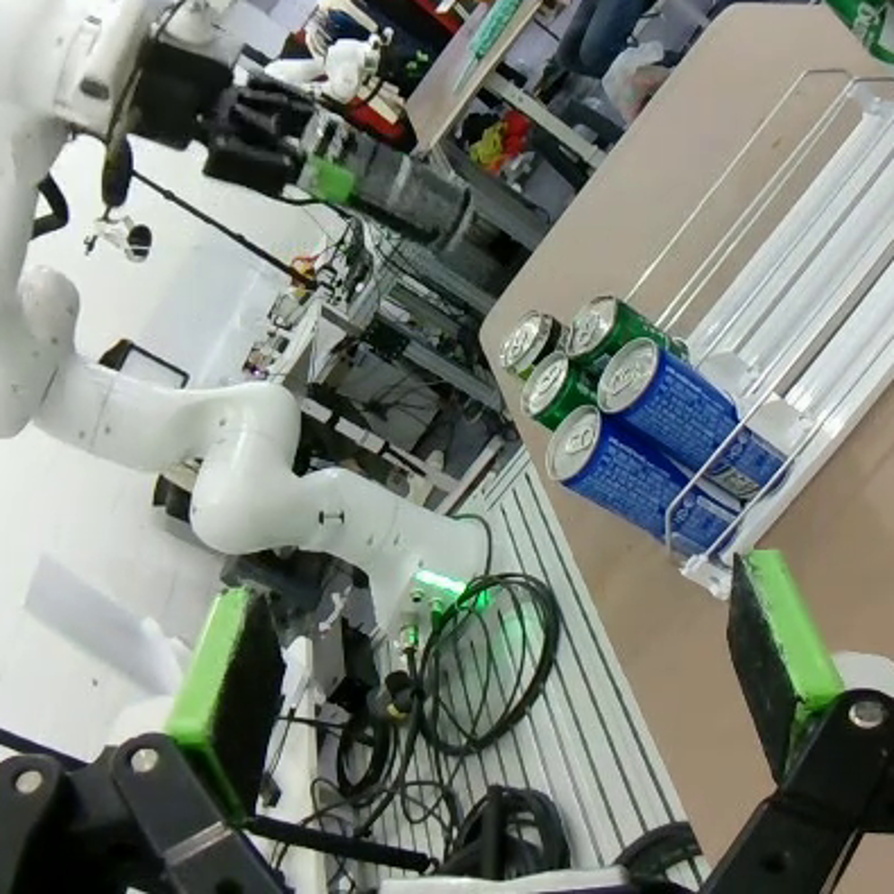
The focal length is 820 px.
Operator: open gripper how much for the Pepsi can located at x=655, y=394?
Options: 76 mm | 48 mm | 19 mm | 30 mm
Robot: 48 mm
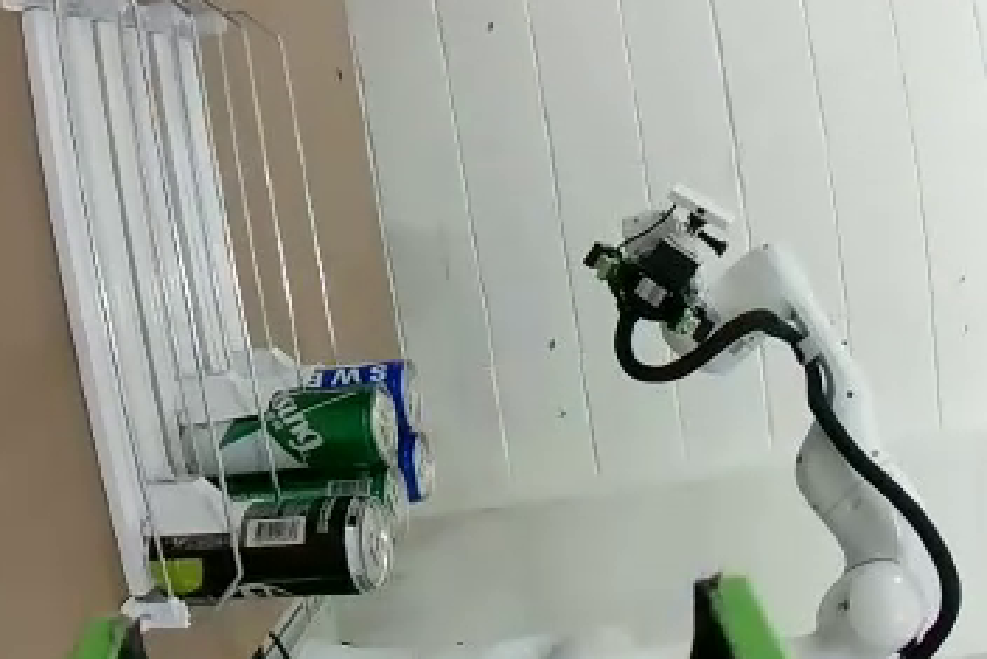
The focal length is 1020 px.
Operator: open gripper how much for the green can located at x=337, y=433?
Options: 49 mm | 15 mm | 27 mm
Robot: 49 mm
